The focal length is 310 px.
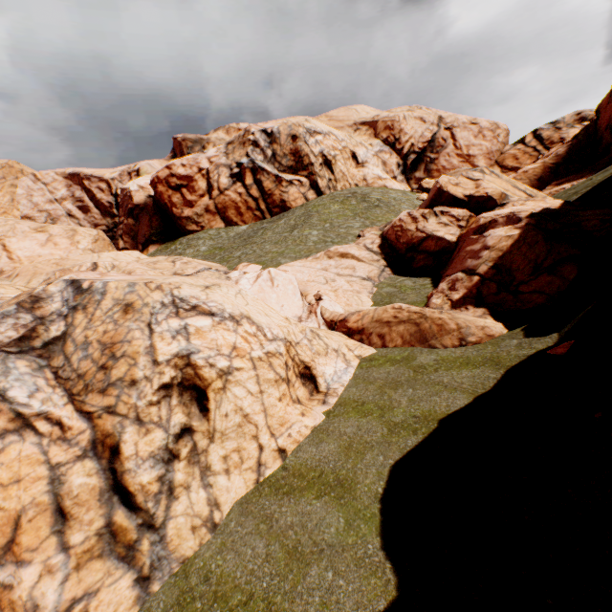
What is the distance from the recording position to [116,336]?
28.0 ft

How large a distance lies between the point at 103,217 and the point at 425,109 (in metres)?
70.2

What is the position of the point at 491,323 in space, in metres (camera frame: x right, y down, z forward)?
(7.56, 0.72, 12.45)

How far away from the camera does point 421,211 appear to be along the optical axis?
2322cm

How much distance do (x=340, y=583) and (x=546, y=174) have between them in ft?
144

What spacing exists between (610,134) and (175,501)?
1886 inches

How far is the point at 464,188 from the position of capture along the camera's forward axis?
24.0m

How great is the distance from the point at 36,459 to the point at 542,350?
14201 mm

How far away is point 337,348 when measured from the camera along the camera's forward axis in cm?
1347

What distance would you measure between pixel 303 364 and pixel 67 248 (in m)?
38.2

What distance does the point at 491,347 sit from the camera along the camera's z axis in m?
11.4

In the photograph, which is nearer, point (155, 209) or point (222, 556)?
point (222, 556)

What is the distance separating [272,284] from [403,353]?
7.75 metres

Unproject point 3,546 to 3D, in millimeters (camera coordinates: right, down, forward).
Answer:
(-6224, 4946, 6293)

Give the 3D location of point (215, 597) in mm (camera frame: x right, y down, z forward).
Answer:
(-1916, 6174, 6488)

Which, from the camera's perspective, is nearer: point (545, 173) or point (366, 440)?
point (366, 440)

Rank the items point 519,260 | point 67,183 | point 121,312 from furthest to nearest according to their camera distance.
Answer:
point 67,183
point 519,260
point 121,312

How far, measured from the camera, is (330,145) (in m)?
50.2

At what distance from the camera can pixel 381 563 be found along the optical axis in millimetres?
6086

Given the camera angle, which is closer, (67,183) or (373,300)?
(373,300)

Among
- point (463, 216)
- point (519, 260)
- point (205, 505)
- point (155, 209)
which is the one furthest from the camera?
point (155, 209)

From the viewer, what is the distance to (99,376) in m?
8.02

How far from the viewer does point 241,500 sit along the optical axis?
8.59 meters
